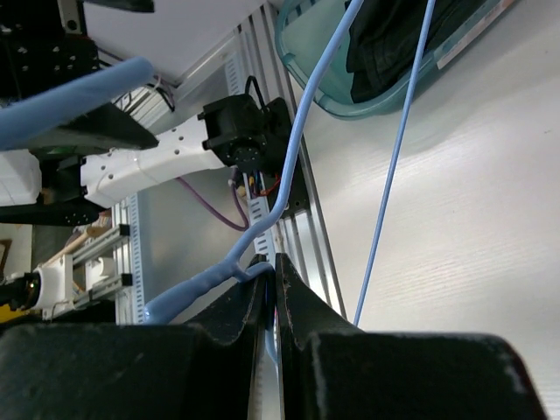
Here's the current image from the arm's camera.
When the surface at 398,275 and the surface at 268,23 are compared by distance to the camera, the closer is the surface at 398,275.
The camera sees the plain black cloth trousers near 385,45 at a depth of 39.9cm.
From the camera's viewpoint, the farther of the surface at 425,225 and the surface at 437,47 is the surface at 425,225.
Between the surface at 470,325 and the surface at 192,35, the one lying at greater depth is the surface at 192,35.
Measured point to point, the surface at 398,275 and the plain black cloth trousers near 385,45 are 27.4cm apart.
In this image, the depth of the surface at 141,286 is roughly 75.3cm.
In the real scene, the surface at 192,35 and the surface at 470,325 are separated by 67.4cm, point to point.
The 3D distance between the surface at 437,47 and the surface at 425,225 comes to 19.3cm.
